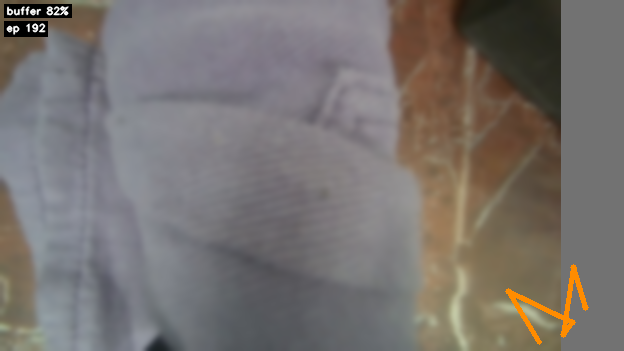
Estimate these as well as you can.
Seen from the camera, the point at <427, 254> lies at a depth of 7 inches.
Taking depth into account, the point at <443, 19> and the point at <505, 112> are 4 inches apart.
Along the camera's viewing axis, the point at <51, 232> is 3 inches out.
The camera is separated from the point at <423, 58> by 6 inches.
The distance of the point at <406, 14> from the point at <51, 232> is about 10 inches.
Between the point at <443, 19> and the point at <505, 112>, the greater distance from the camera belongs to the point at <505, 112>.
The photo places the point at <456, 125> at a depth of 7 inches.
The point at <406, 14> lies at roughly 6 inches from the camera.
